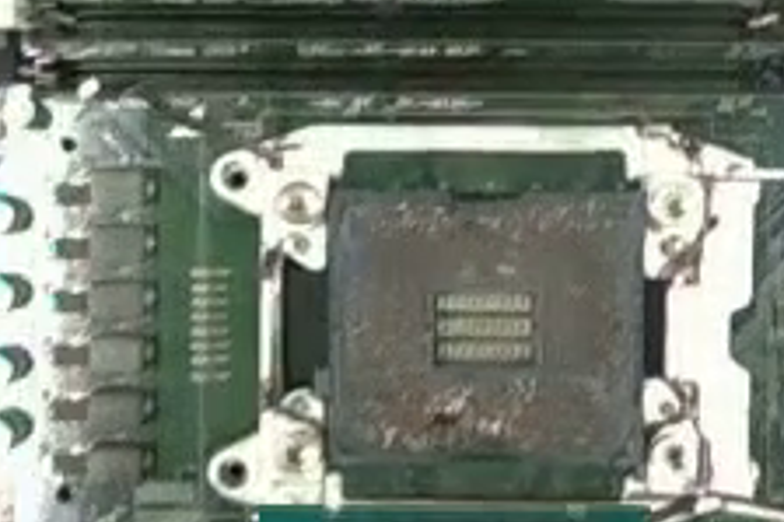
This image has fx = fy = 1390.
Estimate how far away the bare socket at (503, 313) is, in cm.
25.8
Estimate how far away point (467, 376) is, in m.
0.261
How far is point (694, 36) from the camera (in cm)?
26.3
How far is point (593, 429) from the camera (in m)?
0.260
